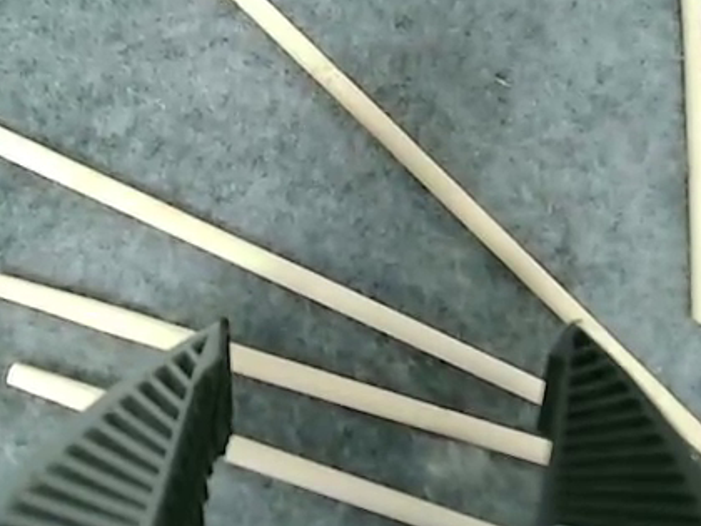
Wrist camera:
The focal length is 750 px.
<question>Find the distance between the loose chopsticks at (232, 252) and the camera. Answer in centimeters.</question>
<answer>It's 15.4 cm away.</answer>
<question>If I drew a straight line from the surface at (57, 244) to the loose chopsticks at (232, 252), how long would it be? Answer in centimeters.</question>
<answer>Roughly 3.5 cm in a straight line.</answer>
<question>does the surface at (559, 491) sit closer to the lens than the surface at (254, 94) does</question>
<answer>Yes.</answer>
